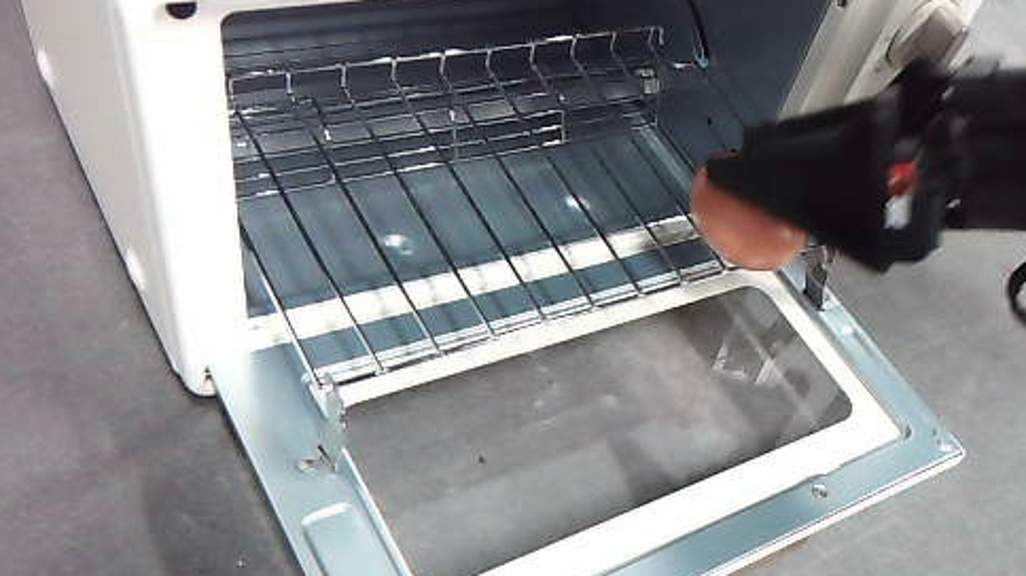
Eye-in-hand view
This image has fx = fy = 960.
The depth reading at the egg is 39 cm.
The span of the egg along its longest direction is 5 cm.
